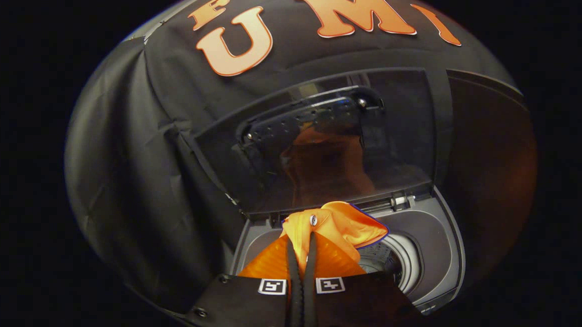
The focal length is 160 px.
How far is the surface at [408, 213] from me, looking through this camera?
0.200 m
Tell me which of the surface at [335, 51] and the surface at [189, 97] is more distant from the lens.
The surface at [189, 97]
Tell me the distance from the camera to the surface at [227, 250].
0.765 m
